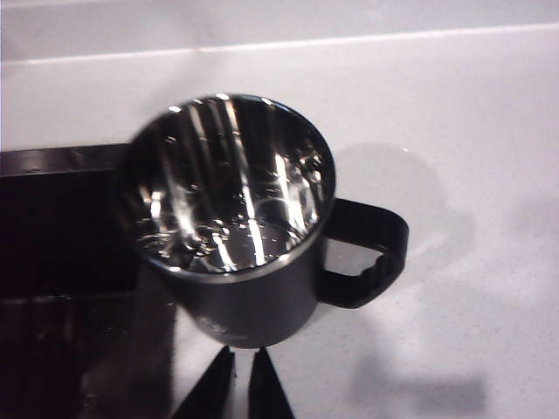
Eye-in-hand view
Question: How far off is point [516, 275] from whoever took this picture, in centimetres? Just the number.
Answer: 24.0

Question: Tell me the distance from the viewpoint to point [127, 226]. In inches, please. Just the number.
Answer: 5.6

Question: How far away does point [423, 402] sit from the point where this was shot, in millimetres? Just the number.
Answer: 207

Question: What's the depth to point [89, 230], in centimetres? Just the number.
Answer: 34.4

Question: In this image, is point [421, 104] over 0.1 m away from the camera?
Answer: yes

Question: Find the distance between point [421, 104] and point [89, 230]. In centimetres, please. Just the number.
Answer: 29.5

